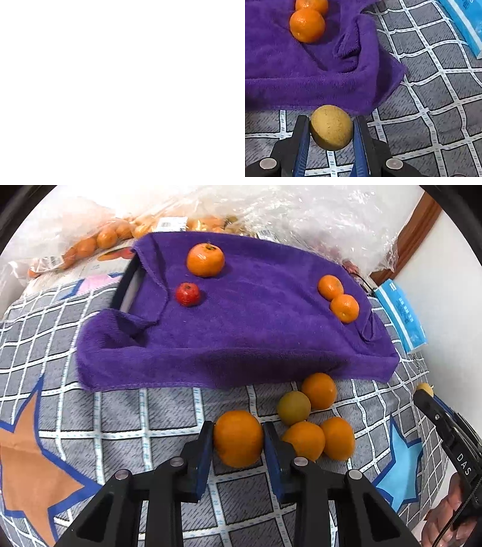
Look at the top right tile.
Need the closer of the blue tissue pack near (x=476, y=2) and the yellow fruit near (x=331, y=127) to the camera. The yellow fruit
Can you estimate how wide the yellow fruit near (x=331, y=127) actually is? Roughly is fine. 22 millimeters
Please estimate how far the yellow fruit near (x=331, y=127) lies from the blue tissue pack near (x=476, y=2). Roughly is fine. 217 millimeters
